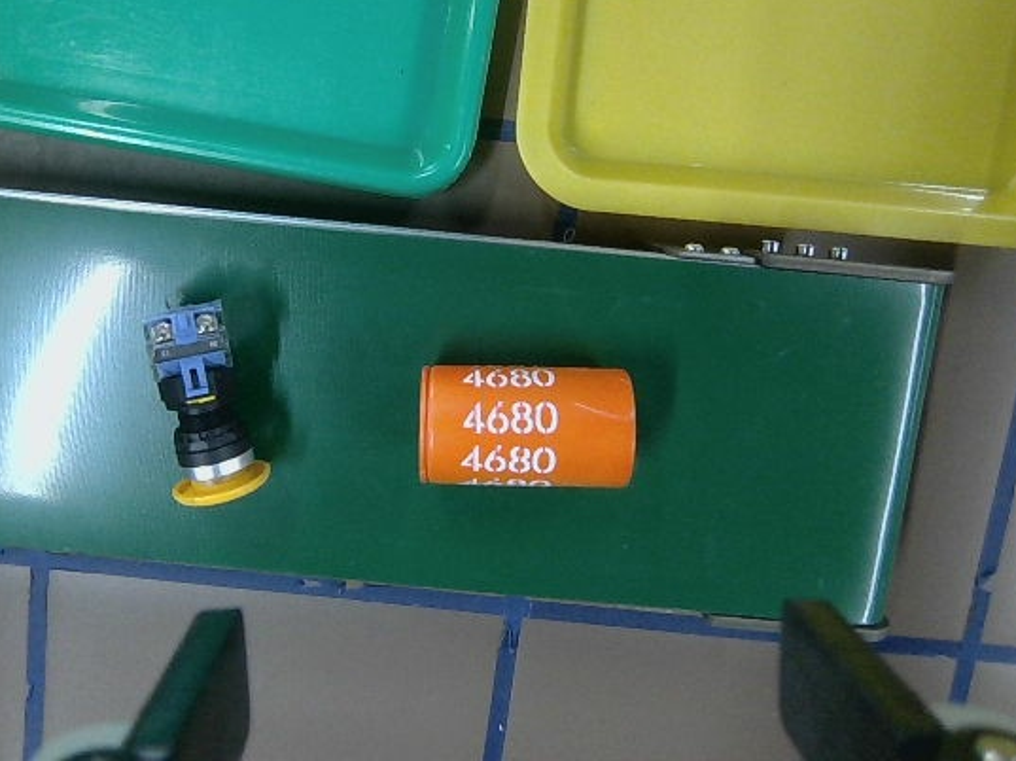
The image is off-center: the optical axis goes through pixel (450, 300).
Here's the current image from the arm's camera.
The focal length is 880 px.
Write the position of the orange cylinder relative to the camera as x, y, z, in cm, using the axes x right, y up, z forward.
(1.9, -4.6, 32.5)
